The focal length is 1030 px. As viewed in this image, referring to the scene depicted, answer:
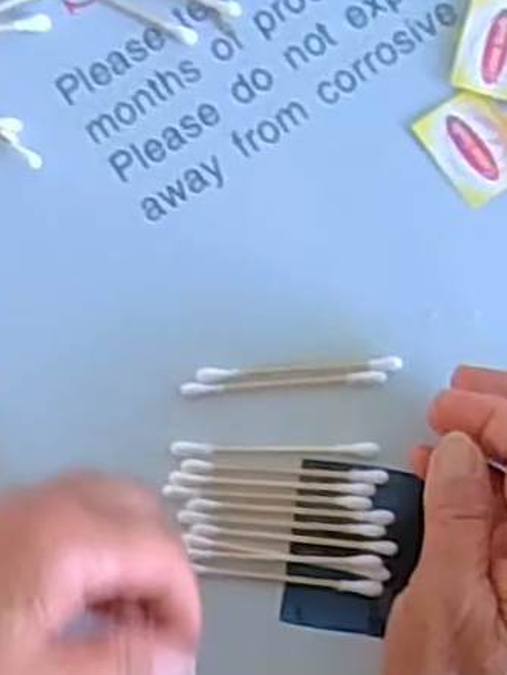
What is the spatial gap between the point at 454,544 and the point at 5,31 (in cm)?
25.6

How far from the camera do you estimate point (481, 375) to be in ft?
1.16

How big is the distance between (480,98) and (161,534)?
0.688 feet

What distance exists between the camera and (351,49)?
41.0cm

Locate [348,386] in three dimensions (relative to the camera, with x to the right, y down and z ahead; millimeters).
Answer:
(34, 18, 377)

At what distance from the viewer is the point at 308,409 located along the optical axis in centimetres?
37.6

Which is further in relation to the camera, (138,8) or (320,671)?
(138,8)

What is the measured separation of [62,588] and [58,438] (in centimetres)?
11.2

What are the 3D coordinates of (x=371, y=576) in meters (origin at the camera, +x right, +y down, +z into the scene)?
(0.042, 0.084, 0.358)

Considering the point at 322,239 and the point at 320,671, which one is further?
the point at 322,239

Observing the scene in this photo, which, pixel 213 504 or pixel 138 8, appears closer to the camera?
pixel 213 504

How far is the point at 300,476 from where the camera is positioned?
0.37 metres

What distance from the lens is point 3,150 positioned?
0.40m

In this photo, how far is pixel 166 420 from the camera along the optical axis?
37.4cm

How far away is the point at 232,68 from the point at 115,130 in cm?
5.0

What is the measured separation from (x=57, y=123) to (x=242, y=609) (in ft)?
0.64

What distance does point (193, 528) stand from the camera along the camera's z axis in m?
0.36

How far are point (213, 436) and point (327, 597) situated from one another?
0.232ft

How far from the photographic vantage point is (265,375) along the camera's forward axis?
0.38m

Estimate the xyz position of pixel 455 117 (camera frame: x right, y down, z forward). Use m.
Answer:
(0.075, -0.080, 0.403)

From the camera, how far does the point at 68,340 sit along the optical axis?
1.256 ft
